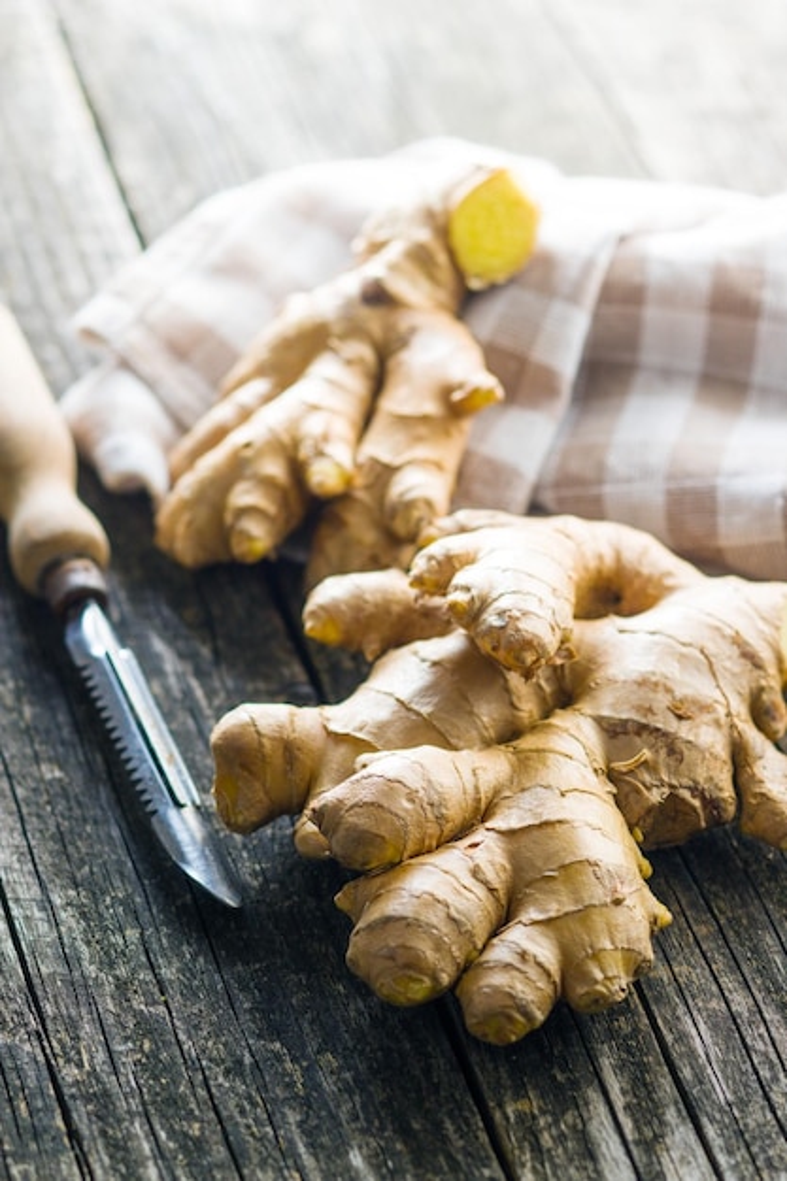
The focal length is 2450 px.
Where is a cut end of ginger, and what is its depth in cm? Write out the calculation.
Position in the image: (493, 229)
Edges: (480, 289), (504, 168)
Size in pixels = sqrt((504 - 480)^2 + (289 - 168)^2) = 123 px
Real size: about 2.9 cm
Depth = focal length * real size / size in pixels = 2450 * 2.9 / 123 = 57.8 cm
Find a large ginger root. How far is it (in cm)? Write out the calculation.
Position in the image: (353, 393)
Edges: (206, 563), (516, 185)
Size in pixels = sqrt((516 - 206)^2 + (563 - 185)^2) = 489 px
Real size: about 11.1 cm
Depth = focal length * real size / size in pixels = 2450 * 11.1 / 489 = 55.6 cm
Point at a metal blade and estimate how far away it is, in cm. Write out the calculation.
Position in the image: (148, 749)
Edges: (76, 606), (227, 904)
Size in pixels = sqrt((227 - 76)^2 + (904 - 606)^2) = 334 px
Real size: about 6.8 cm
Depth = focal length * real size / size in pixels = 2450 * 6.8 / 334 = 49.9 cm
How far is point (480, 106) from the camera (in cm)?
71.2
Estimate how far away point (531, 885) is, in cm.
45.6
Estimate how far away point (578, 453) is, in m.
0.569
